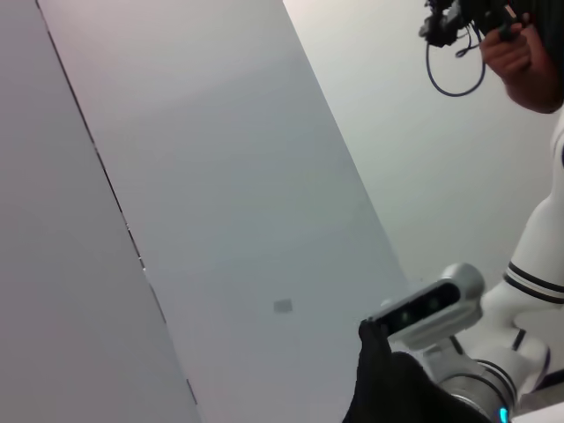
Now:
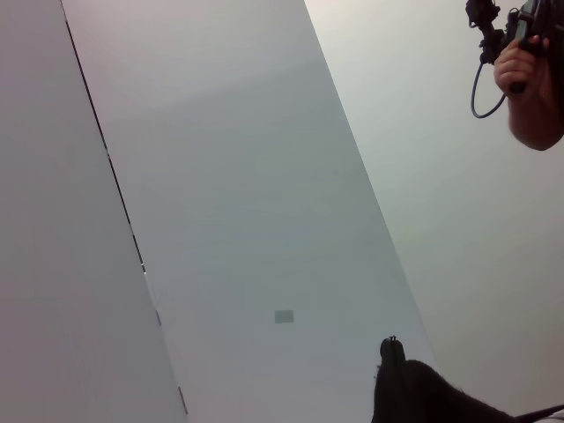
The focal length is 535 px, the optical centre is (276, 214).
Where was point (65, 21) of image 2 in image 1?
[48, 29]
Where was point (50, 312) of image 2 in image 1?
[57, 318]
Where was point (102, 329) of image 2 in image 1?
[108, 330]
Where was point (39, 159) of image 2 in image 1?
[33, 170]
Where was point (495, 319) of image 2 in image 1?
[492, 288]
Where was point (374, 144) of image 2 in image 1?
[363, 123]
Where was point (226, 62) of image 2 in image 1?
[209, 60]
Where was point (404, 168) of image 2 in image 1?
[395, 146]
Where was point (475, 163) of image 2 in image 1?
[464, 136]
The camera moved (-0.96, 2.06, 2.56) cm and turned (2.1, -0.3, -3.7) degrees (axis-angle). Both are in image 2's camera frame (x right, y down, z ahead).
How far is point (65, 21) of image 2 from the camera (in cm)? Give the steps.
Same point in image 1: (48, 29)
Lens distortion: small
Without the rotation = (48, 29) rotated by (-2.1, 0.3, 3.7) degrees = (66, 37)
Parallax in y = 37 - 21 = 16 px
Pixels from centre = 37 - 214 = -177 px
Depth = (focal length * move down - pixels from centre * move ahead) / parallax = (535 * 2.06 - (-177) * 2.56) / 16 = (1102.1 - (-453.12)) / 16 = 1555.22 / 16 = 97.2 cm
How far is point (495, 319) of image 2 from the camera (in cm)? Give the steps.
Same point in image 1: (492, 288)
Lens distortion: small
Without the rotation = (492, 288) rotated by (-2.1, 0.3, 3.7) degrees = (491, 322)
Parallax in x = 491 - 495 = -4 px, too small to triangulate
Depth: about 213.0 cm
